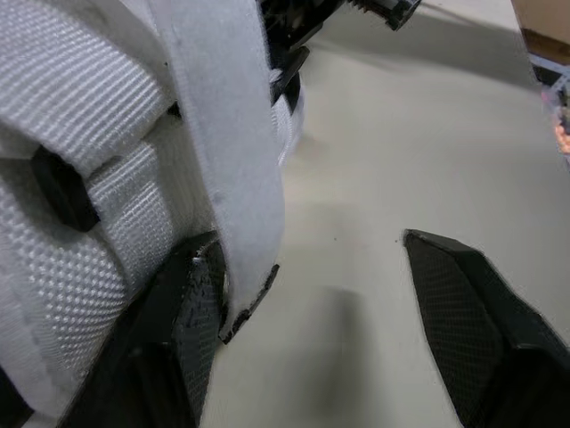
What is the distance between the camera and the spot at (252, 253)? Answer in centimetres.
8 centimetres, roughly.
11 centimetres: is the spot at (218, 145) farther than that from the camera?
no
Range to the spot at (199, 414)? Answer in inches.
Depth: 3 inches.
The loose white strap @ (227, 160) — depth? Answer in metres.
Looks like 0.06 metres.
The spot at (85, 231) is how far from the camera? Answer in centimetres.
6 centimetres.
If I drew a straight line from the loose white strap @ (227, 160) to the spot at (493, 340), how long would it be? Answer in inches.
Best guess: 2 inches.
